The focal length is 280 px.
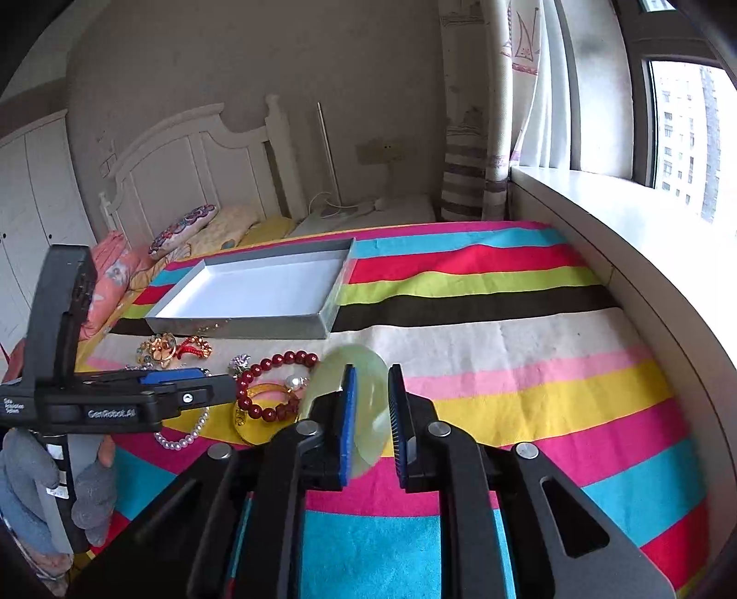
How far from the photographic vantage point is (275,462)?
0.06 meters

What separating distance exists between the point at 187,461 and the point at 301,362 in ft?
0.46

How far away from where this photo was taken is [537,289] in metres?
0.28

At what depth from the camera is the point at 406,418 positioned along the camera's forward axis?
8.4 centimetres

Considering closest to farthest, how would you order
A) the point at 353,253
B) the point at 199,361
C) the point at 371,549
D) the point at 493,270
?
1. the point at 371,549
2. the point at 199,361
3. the point at 493,270
4. the point at 353,253

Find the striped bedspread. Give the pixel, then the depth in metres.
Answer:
[507, 332], 0.238 metres

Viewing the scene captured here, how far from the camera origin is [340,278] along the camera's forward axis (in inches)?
11.92

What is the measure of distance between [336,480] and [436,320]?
0.22 m

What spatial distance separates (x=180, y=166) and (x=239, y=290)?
1.22 metres

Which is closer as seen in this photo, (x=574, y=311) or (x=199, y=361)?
(x=574, y=311)

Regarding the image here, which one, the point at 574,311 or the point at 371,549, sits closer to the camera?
the point at 371,549

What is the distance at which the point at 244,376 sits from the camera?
223 mm

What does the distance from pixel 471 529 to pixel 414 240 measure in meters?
0.41

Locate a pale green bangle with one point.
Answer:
[364,364]

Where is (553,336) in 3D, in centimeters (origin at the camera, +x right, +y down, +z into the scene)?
(16.9, 2.9, 22.1)

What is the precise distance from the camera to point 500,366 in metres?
0.21

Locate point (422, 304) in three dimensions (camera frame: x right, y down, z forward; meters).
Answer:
(0.054, 0.000, 0.289)

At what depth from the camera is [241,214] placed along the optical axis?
110.5 cm

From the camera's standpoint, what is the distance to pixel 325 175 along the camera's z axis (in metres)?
1.10
